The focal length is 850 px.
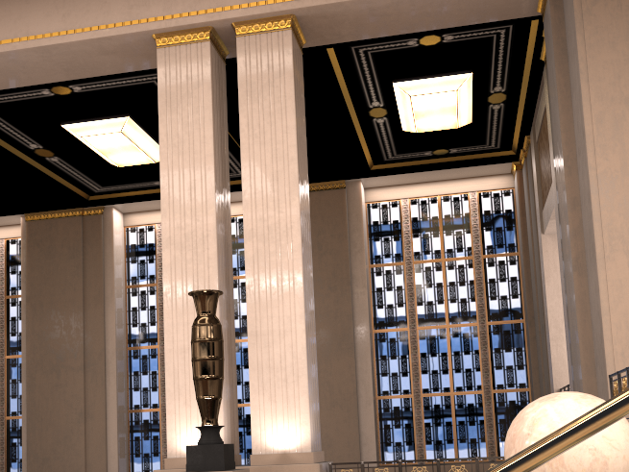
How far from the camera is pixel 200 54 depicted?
10.8m

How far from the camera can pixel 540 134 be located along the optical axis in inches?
559

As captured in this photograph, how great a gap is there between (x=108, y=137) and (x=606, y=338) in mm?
8839

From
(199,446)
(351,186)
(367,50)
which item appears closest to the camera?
(199,446)

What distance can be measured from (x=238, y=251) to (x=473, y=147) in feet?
17.3

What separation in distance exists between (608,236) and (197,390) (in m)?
4.45

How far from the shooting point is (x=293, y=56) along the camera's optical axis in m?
10.6

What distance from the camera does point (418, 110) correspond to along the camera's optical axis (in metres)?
13.7

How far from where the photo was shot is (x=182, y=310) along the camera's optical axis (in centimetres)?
1009

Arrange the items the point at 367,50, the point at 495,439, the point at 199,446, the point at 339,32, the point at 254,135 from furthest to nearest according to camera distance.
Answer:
the point at 495,439
the point at 367,50
the point at 339,32
the point at 254,135
the point at 199,446

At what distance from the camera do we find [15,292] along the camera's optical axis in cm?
1862

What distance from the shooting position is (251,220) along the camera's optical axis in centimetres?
1019

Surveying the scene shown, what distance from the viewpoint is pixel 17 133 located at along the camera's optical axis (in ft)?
46.7

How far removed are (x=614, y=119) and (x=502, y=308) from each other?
26.7ft

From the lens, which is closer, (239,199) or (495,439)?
(495,439)

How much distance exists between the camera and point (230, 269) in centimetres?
1073

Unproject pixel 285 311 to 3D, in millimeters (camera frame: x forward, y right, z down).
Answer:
(9860, -337, 888)

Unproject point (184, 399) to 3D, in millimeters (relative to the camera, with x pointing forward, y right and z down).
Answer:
(9829, -1535, 1926)

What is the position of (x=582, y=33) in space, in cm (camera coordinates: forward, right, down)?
(926, 280, -209)

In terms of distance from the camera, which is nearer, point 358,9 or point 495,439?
point 358,9

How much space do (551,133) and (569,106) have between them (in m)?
2.12

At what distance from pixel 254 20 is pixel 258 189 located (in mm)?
2115

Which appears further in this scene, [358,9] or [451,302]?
[451,302]
